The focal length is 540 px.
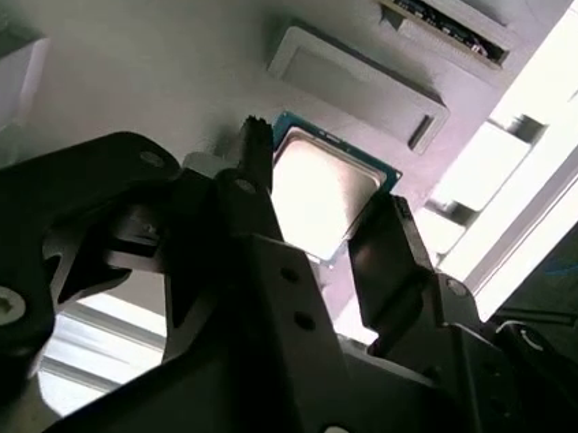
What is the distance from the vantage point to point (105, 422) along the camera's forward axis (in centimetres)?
6.1

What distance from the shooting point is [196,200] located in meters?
0.111

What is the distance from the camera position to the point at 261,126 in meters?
0.142

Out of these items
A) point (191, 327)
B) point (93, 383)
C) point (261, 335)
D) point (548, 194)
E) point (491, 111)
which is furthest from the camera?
point (93, 383)

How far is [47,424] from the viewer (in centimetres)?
6.5

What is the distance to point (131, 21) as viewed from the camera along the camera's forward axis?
171 mm

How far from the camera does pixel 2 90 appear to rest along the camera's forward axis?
0.530ft

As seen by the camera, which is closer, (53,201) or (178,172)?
(53,201)

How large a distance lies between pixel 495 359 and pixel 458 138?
0.109 metres

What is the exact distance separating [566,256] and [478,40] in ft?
4.064

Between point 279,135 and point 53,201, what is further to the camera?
point 279,135

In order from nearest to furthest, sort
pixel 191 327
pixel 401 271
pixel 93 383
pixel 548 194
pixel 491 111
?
pixel 191 327, pixel 401 271, pixel 491 111, pixel 548 194, pixel 93 383

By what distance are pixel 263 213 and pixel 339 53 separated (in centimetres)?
7.9

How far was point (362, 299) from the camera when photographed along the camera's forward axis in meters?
0.143

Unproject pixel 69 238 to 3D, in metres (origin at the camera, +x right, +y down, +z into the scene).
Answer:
(-0.037, 0.004, 0.090)

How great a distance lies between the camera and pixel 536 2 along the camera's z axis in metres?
0.166

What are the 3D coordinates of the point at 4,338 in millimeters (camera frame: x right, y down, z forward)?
(-33, 14, 62)

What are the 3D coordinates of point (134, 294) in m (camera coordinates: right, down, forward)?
(-0.065, 0.033, 0.227)

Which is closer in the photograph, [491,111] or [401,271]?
[401,271]

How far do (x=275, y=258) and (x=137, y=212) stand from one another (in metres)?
0.031

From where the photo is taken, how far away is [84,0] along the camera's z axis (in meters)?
0.168

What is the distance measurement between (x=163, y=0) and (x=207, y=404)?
13.8 centimetres

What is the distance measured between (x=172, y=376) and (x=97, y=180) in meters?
0.041
